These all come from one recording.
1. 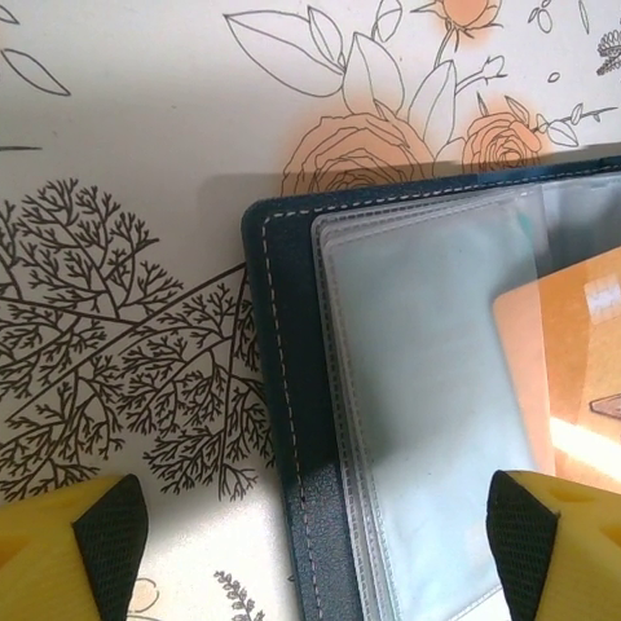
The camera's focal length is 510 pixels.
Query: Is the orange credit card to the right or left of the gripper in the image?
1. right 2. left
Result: 1. right
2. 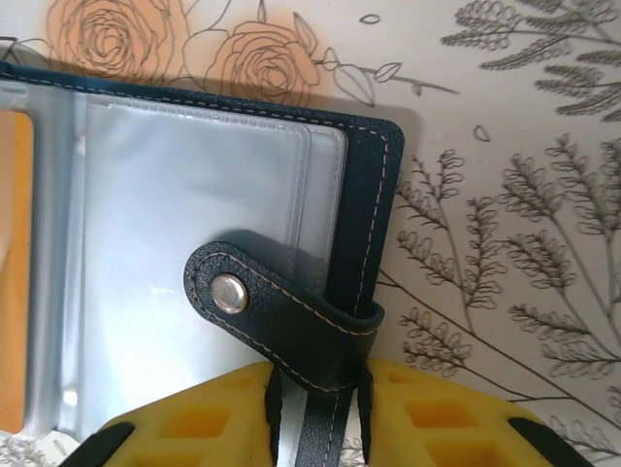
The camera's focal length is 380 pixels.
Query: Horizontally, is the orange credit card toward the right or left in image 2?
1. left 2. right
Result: 1. left
